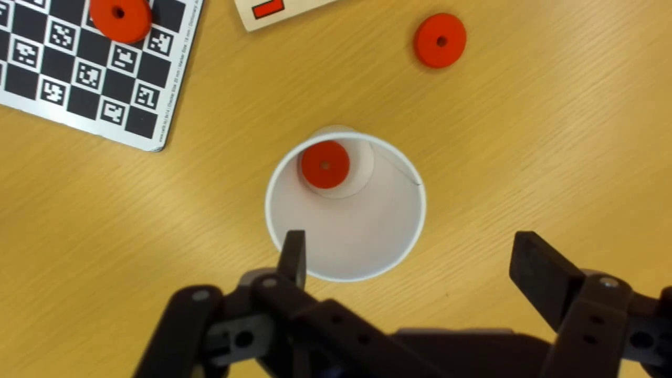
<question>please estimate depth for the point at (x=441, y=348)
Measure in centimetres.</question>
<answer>9.0 centimetres</answer>
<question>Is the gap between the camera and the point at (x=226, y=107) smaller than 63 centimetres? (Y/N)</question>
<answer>Y</answer>
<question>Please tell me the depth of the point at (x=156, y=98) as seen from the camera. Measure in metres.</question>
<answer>0.282 metres</answer>
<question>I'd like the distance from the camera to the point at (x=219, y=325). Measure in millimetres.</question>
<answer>103 millimetres</answer>
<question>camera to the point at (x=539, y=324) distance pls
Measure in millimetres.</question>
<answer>384 millimetres</answer>
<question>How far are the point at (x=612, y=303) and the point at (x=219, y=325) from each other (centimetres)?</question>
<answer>10.7 centimetres</answer>
